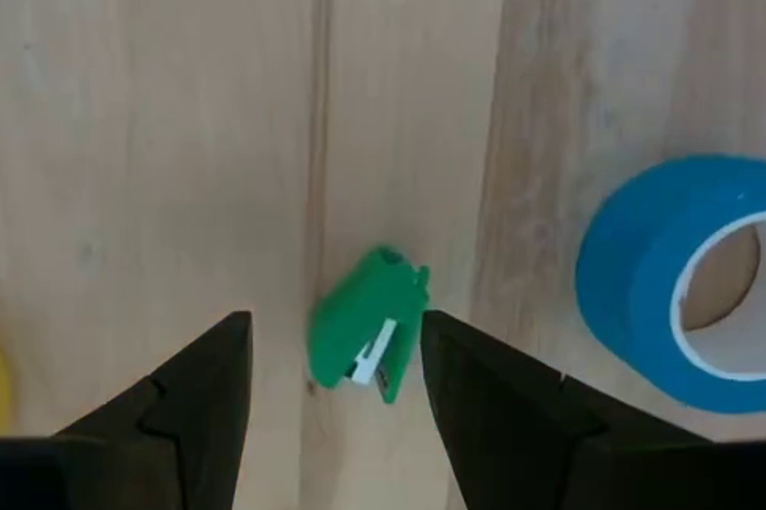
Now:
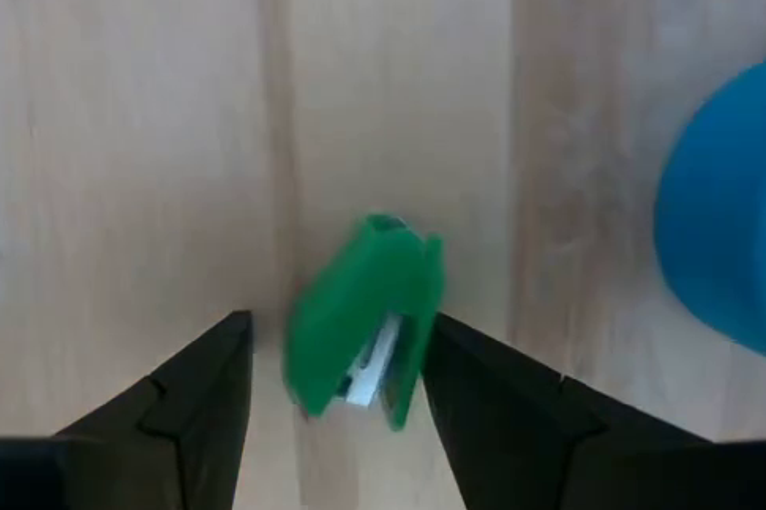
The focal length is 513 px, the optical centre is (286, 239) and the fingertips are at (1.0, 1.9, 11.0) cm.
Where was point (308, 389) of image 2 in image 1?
[322, 370]
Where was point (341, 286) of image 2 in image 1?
[357, 296]
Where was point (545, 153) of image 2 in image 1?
[504, 214]
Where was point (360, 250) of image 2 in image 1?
[372, 274]
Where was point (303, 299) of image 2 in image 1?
[322, 301]
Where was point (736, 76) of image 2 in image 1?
[645, 170]
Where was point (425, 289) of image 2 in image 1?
[416, 305]
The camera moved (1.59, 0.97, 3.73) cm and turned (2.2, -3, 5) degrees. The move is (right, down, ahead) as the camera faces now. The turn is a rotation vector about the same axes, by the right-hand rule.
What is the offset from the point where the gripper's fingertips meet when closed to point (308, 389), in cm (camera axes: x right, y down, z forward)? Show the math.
Match in image 1: (322, 370)
Lens distortion: small
Without the rotation = (322, 370) rotated by (-2.2, 3, -5) degrees = (362, 387)
Parallax in x = 362 - 308 = 54 px
Pixels from centre = 362 - 286 = 76 px
Depth = (focal length · move right - pixels from centre · move ahead) / parallax = (513 · 1.59 - 76 · 3.73) / 54 = (815.67 - 283.48) / 54 = 532.19 / 54 = 9.9 cm
Right of the camera = (x - centre x) · depth / focal length = (308 - 286) · 9.9 / 513 = 0.4 cm
Down from the camera = (y - centre y) · depth / focal length = (389 - 239) · 9.9 / 513 = 2.9 cm
Offset = (right, down, depth) - fingertips = (0.4, 2.9, 9.9) - (1.0, 1.9, 11.0) = (-0.6, 1.0, -1.1) cm
Would the fingertips close on that exact spot? yes
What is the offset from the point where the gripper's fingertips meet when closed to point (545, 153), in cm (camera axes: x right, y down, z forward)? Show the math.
Match in image 1: (504, 214)
Lens distortion: small
Without the rotation = (504, 214) rotated by (-2.2, 3, -5) degrees = (534, 213)
Parallax in y = 213 - 153 = 60 px
Pixels from centre = 213 - 239 = -26 px
Depth = (focal length · move down - pixels from centre · move ahead) / parallax = (513 · 0.97 - (-26) · 3.73) / 60 = (497.61 - (-96.98)) / 60 = 594.59 / 60 = 9.9 cm
Right of the camera = (x - centre x) · depth / focal length = (545 - 286) · 9.9 / 513 = 5.0 cm
Down from the camera = (y - centre y) · depth / focal length = (153 - 239) · 9.9 / 513 = -1.7 cm
Offset = (right, down, depth) - fingertips = (5.0, -1.7, 9.9) - (1.0, 1.9, 11.0) = (4.0, -3.6, -1.1) cm
Would the fingertips close on that exact spot? no
